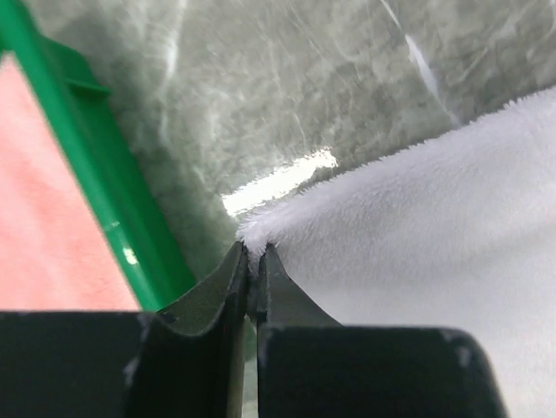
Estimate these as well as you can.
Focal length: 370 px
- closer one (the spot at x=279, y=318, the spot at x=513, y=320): spot at x=279, y=318
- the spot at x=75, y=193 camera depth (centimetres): 19.2
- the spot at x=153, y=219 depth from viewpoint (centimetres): 20.7
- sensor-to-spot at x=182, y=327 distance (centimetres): 6.9
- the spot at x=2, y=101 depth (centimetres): 19.2
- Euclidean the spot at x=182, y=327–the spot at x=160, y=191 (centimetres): 16.4
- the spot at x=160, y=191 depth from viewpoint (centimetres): 22.1
